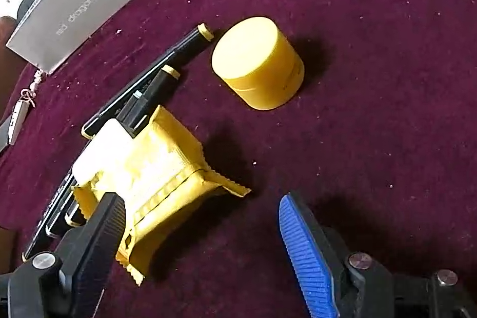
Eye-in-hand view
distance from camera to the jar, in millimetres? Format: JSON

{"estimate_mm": 138}

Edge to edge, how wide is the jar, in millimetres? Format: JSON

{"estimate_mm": 48}

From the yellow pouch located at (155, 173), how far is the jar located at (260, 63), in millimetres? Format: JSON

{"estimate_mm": 69}

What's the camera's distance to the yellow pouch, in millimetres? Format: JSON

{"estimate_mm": 143}

